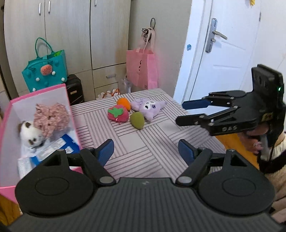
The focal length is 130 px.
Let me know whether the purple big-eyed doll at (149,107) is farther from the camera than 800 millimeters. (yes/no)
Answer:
No.
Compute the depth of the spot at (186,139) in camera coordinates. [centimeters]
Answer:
Looks like 37.7 centimeters.
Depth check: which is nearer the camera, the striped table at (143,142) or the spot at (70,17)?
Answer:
Pretty sure it's the striped table at (143,142).
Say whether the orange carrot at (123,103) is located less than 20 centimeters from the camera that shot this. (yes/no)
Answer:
No.
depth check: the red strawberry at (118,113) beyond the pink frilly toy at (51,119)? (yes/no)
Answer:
Yes.
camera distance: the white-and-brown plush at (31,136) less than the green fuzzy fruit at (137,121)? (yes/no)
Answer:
Yes.
